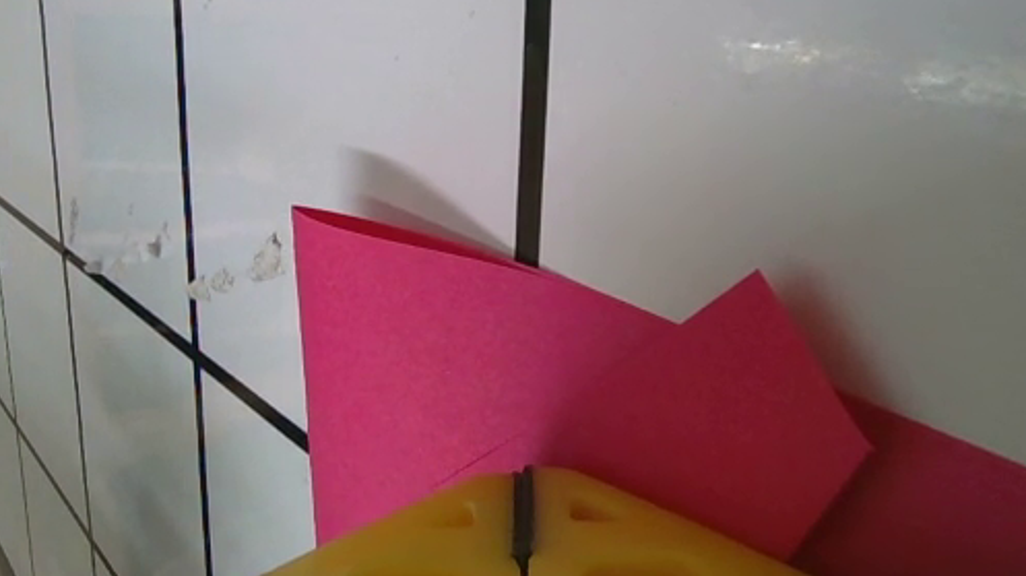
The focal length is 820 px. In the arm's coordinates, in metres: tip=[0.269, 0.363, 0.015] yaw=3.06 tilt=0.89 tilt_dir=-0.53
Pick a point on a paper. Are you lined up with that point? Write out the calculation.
Paper: at (529, 374)
Going straight down, the gripper lands at: (554, 505)
Error right in the picture ≈ -0.001 m
Error up in the picture ≈ 0.016 m
Picture right, in the arm's axes = (cos(yaw), sin(yaw)) = (cos(3.06), sin(3.06)) = (-0.997, 0.082)
Picture up, in the arm's axes = (-sin(yaw), cos(yaw)) = (-0.082, -0.997)
Move = error right × picture right + error up × picture up = -0.001 × (-0.997, 0.082) + 0.016 × (-0.082, -0.997) = (0.000, -0.016) m
New position = tip + move = (0.269, 0.363) + (0.000, -0.016) = (0.269, 0.347) m
Distance to move = √(0.000² + (-0.016)²) = 0.016 m
Lined up (within 0.02 m)? 0.016 < 0.02, so yes
